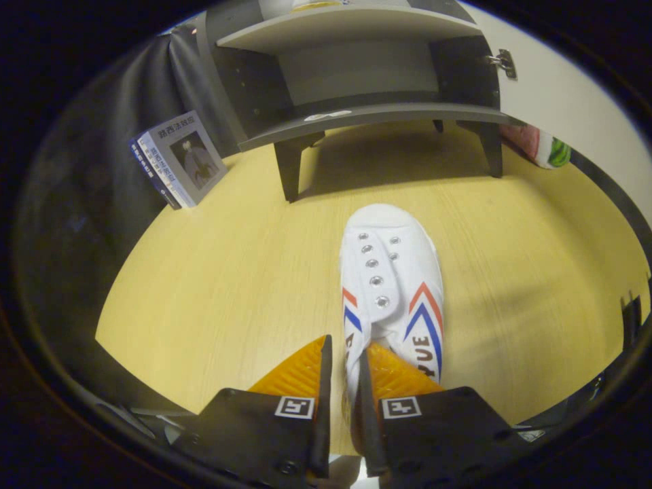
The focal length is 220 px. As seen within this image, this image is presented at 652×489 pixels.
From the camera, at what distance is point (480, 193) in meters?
0.247

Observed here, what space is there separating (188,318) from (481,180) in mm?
471

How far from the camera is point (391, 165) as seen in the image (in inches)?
12.91

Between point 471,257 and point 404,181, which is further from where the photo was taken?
point 404,181

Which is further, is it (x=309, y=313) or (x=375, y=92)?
(x=375, y=92)

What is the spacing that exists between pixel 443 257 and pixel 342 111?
228mm

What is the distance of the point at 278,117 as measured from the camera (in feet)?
1.031

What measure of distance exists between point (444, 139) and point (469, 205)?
0.770 ft

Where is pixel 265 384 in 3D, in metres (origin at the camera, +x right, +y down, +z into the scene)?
(-0.033, 0.079, 0.088)

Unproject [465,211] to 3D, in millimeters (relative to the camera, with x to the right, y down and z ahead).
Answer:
(170, -49, 234)

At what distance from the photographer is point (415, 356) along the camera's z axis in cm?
11.8

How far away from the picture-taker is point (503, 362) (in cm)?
11.5

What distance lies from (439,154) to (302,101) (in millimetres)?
331

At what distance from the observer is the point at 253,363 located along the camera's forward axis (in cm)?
18.0

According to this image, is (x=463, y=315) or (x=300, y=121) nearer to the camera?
(x=463, y=315)

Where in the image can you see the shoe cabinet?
[358, 81]

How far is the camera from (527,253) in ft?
0.563

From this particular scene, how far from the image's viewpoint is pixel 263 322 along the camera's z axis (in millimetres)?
209

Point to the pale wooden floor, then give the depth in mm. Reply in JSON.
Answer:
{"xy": [236, 272], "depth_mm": 266}
